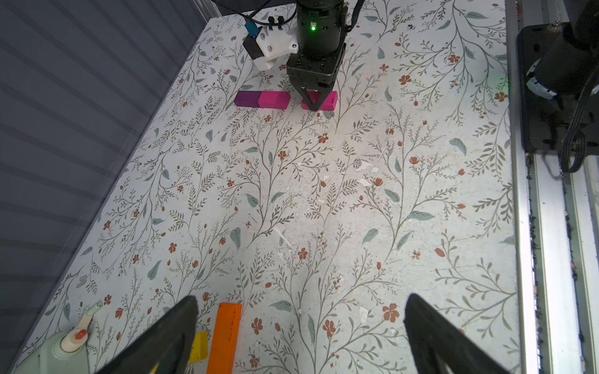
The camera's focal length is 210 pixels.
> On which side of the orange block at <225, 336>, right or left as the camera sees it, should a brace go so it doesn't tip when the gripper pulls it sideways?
Right
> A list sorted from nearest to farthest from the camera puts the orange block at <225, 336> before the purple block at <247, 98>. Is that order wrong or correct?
Correct
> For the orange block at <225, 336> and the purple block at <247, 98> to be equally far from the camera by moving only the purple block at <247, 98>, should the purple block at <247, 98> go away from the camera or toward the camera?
Toward the camera
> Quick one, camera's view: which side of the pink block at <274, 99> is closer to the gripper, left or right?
Right
